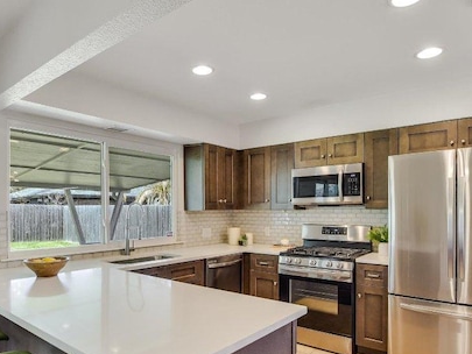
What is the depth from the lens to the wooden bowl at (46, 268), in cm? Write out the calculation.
Opposite edges: (23, 262), (68, 260)
Real span across the line of sight ≈ 29.9 cm
Span in the image = √((68 − 23)² + (262 − 260)²) = 45 px
Focal length ≈ 360 px
Depth = focal length × real span / span in the image = 360 × 29.9 / 45 = 239.2 cm
